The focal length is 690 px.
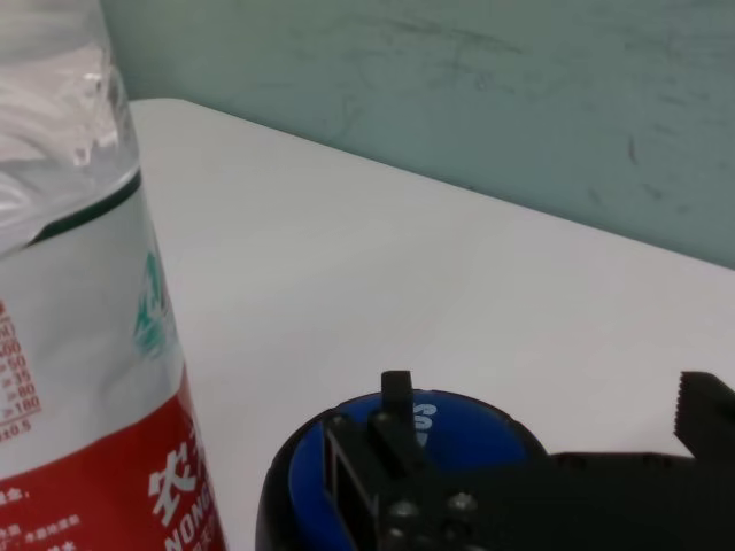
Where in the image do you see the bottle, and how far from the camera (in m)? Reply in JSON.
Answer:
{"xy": [80, 346], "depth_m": 0.109}

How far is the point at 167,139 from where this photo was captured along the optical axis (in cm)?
65.4

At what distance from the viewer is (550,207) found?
42.2 centimetres

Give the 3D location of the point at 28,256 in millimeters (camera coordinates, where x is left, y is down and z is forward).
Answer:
(49, -4, 99)

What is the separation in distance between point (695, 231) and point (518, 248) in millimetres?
88

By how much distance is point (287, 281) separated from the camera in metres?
0.370

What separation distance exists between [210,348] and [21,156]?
0.226 metres

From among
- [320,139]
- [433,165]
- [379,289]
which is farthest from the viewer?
[320,139]

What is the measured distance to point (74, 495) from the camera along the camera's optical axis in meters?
0.115

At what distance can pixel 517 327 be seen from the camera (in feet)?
1.020

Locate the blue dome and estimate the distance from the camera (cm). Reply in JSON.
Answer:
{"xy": [459, 434], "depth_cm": 18.9}

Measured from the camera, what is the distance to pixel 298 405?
0.272 m

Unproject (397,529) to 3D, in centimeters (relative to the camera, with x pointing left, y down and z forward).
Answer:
(-0.3, 3.6, 10.2)

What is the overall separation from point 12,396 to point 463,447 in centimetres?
11.5

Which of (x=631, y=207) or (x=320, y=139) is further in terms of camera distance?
(x=320, y=139)

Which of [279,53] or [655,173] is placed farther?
[279,53]

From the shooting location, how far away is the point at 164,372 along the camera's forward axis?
12.7 centimetres

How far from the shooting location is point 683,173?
346 millimetres
